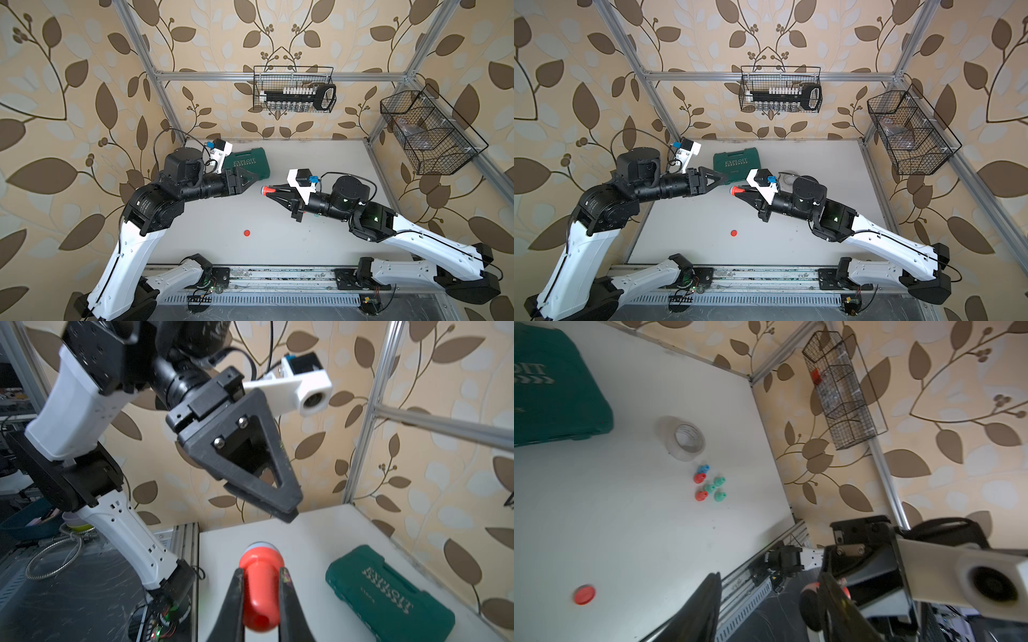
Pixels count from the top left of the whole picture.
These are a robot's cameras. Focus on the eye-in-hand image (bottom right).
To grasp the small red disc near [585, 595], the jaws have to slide left.
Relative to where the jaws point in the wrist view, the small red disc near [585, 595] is 0.221m down.
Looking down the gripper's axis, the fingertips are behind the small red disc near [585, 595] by 0.134m.
